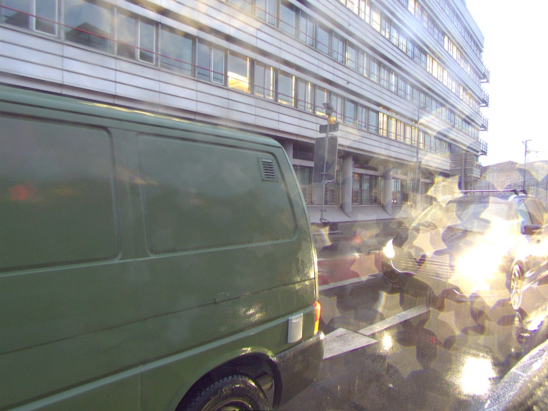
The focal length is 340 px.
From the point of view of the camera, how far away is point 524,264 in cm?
532

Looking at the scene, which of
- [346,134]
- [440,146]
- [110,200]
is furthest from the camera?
[440,146]

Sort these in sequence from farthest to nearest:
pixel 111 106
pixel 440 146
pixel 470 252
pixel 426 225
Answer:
pixel 440 146, pixel 426 225, pixel 470 252, pixel 111 106

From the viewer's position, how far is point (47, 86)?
124 cm

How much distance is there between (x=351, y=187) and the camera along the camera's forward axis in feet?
71.1

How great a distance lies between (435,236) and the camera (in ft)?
17.8

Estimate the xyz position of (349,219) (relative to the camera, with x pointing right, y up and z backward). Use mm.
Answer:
(4619, -790, -21317)

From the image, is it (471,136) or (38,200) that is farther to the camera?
(471,136)

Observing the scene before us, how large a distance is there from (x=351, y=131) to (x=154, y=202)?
20.1m

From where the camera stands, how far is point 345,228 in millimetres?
17837

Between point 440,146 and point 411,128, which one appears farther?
point 440,146

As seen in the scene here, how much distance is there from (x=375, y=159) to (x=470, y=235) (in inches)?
839

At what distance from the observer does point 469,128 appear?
4047cm

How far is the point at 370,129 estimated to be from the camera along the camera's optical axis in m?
22.2

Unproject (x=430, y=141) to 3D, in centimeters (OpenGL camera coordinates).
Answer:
(1380, 542, -3118)

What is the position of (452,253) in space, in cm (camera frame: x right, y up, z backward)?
(251, -66, -501)

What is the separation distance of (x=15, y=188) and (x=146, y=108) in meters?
0.65

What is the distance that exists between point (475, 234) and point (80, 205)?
549 centimetres

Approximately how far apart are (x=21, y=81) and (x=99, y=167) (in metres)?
0.41

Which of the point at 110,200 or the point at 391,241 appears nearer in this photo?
the point at 110,200

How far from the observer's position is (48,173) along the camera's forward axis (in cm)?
107

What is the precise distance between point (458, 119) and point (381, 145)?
19.0m

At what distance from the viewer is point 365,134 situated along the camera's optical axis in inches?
859
